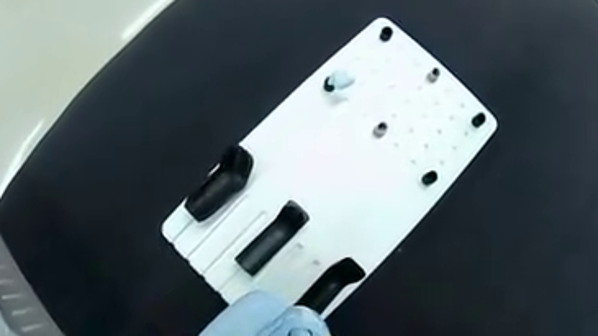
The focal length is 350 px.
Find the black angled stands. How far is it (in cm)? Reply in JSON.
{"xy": [277, 236], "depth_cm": 26.9}
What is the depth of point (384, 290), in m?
0.29
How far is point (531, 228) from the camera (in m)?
0.30
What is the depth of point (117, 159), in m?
0.30
